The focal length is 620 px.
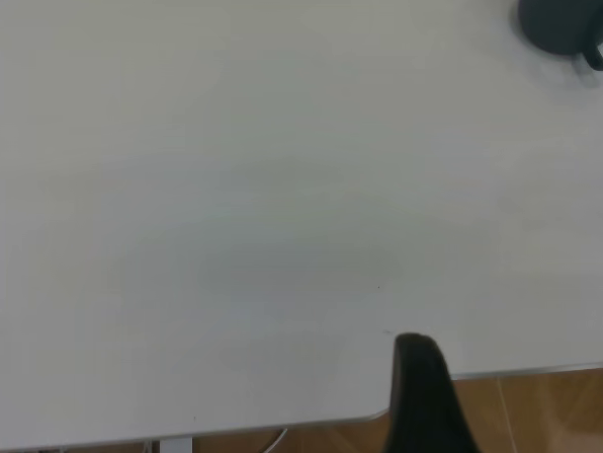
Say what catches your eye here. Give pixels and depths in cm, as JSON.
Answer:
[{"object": "grey cup", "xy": [569, 19], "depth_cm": 51.5}]

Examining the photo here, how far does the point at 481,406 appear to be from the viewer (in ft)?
4.26

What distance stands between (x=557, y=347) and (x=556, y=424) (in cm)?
97.2

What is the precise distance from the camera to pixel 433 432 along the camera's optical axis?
89 millimetres

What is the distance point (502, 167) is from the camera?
19.84 inches

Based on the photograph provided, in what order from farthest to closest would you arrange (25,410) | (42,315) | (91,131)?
(91,131), (42,315), (25,410)

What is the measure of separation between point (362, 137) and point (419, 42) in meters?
0.12

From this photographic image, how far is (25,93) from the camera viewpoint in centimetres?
53.6

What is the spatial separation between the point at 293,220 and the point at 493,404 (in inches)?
38.93

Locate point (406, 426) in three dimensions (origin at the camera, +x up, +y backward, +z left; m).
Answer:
(-0.030, -0.092, -0.015)

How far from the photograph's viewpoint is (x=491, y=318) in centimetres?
44.7

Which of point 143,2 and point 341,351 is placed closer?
point 341,351

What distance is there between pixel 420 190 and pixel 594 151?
149 millimetres

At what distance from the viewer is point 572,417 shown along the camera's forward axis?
4.240ft

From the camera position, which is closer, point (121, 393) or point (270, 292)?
point (121, 393)

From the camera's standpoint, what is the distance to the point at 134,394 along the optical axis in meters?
0.42

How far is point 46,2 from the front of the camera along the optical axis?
583 millimetres

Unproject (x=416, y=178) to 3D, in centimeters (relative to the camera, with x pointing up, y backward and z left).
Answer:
(3.8, -49.9, -9.2)
